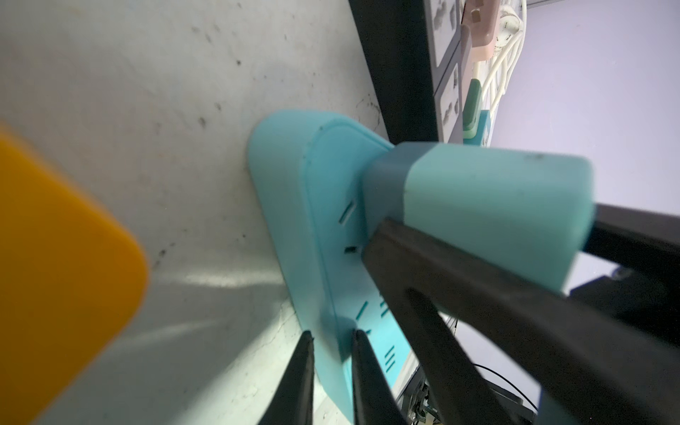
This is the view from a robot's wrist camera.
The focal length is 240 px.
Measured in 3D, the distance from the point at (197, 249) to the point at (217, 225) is 0.8 cm.
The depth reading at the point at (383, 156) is 7.2 cm.
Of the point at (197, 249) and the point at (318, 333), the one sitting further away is the point at (318, 333).
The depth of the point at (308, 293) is 8.9 cm.
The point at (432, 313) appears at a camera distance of 6.4 cm.
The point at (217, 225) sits 7.5 cm from the camera.
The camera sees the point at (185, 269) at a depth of 7.0 cm.
